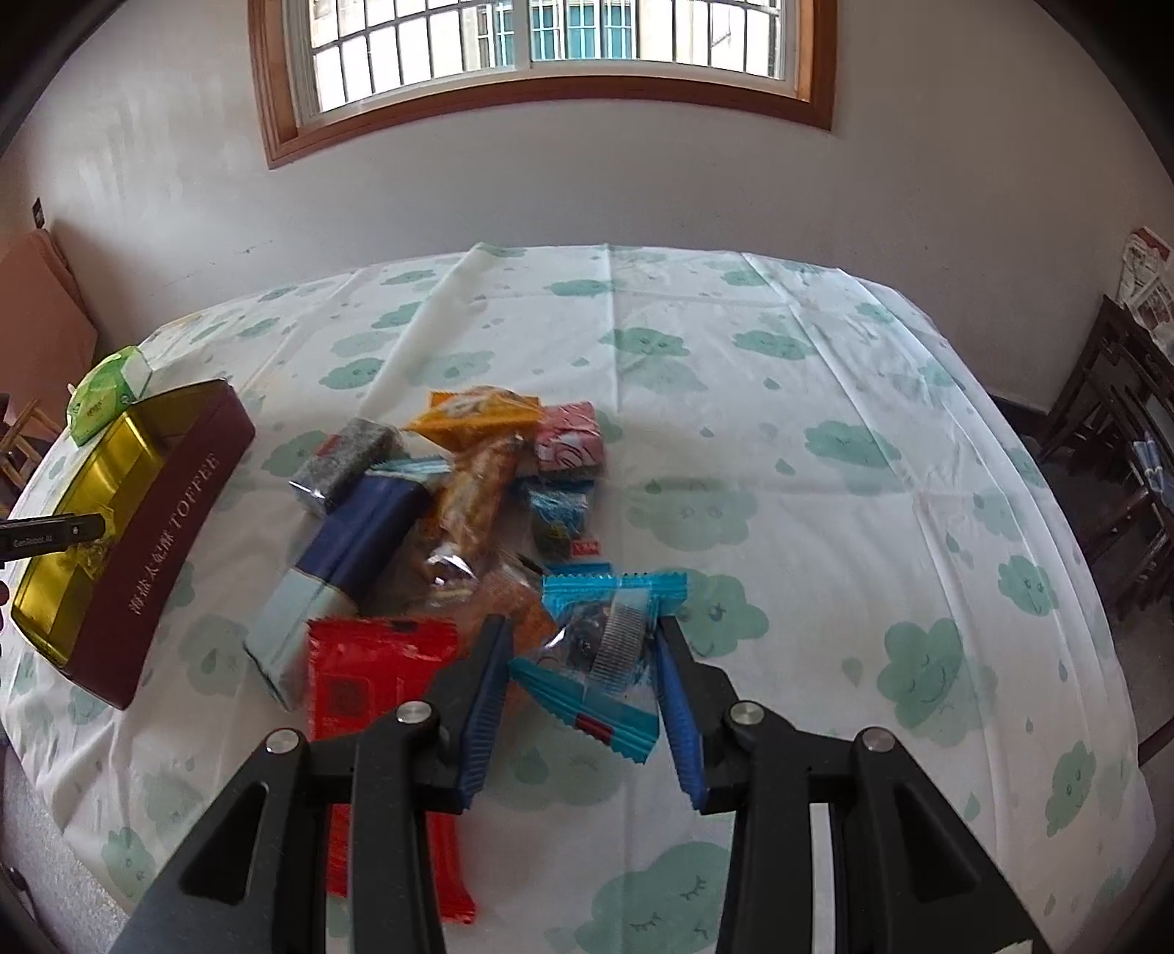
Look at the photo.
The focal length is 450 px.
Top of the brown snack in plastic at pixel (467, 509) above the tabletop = 4 centimeters.
